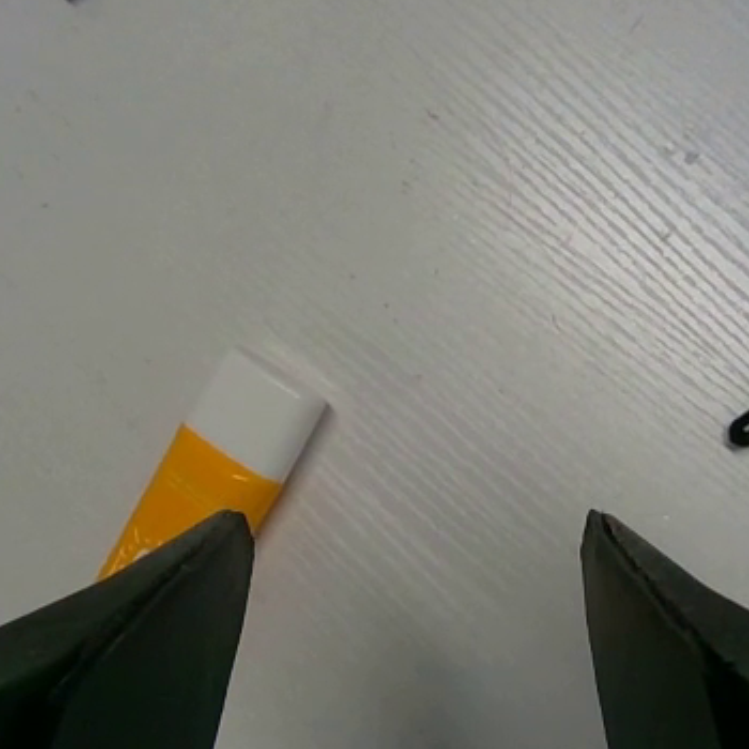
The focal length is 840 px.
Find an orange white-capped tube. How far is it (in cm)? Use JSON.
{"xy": [232, 454], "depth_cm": 23.7}
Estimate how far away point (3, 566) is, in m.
0.274
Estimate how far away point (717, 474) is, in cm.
22.4
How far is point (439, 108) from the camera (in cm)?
24.4
